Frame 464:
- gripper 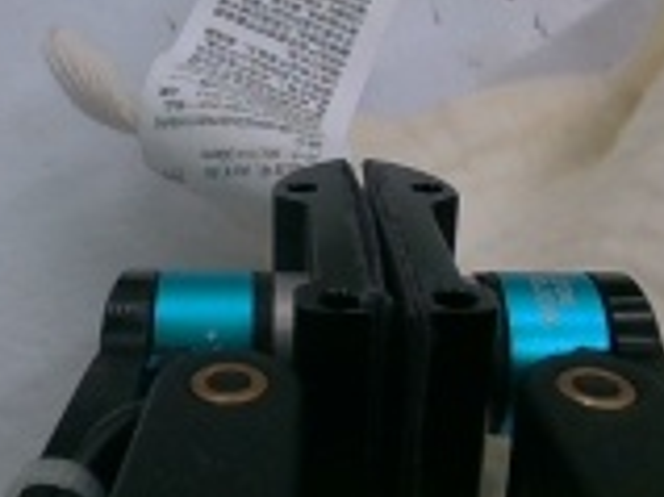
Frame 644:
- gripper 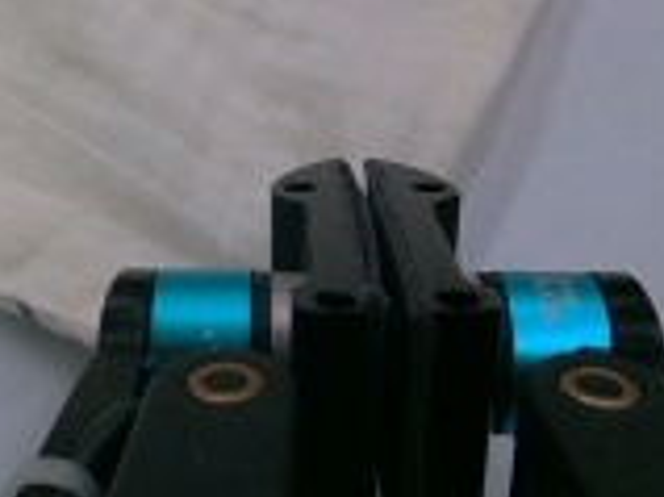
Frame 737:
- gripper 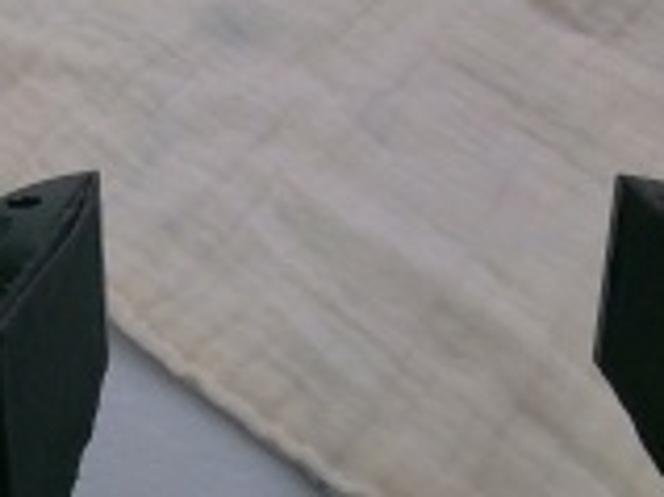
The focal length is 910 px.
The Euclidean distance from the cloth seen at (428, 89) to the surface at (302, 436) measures 0.098 meters.
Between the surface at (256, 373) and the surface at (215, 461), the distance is 0.019 meters.
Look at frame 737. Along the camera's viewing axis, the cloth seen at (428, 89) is 0.224 meters out.
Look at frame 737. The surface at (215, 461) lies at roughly 0.162 meters from the camera.
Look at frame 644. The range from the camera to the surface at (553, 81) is 0.142 meters.
